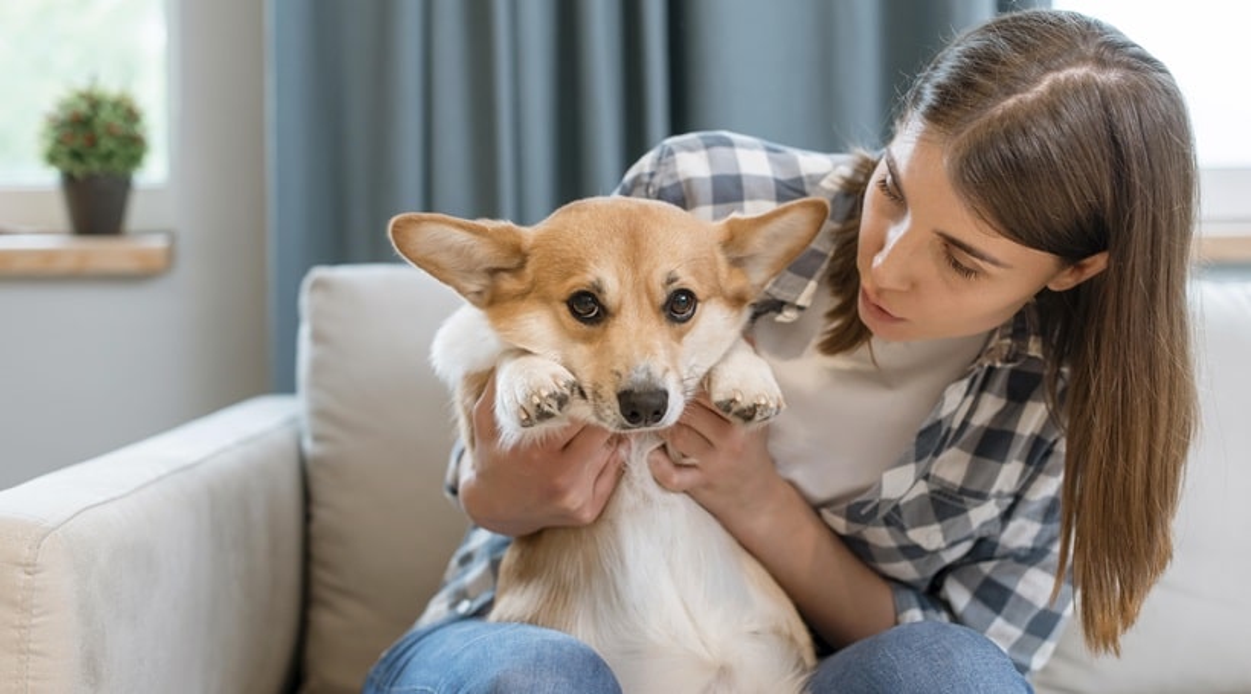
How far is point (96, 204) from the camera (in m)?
2.49
